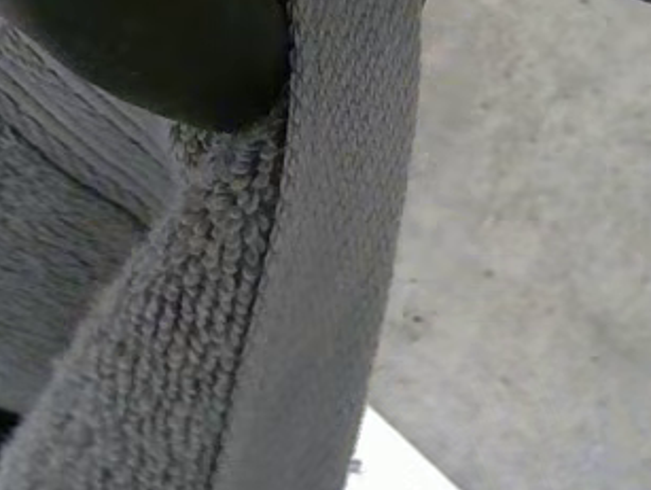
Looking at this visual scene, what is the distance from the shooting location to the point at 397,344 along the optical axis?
66.0cm

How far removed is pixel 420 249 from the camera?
65.3 cm

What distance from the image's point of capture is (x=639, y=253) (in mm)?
573

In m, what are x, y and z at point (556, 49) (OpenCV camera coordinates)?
(0.170, -0.144, 0.603)

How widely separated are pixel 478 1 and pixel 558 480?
1.173ft

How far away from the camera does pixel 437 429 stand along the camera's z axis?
642mm

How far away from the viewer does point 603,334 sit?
1.917 ft

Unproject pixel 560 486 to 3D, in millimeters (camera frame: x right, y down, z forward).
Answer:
(165, 168, 597)

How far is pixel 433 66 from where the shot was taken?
0.65m

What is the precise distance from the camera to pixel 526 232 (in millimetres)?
612

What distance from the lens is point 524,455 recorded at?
2.001 feet

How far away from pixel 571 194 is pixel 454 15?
16.8 cm

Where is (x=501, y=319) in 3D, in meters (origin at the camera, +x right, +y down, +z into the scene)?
(0.129, 0.053, 0.620)

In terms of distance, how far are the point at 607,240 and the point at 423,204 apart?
142 millimetres

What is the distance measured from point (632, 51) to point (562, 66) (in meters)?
0.05

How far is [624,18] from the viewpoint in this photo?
58.0 cm
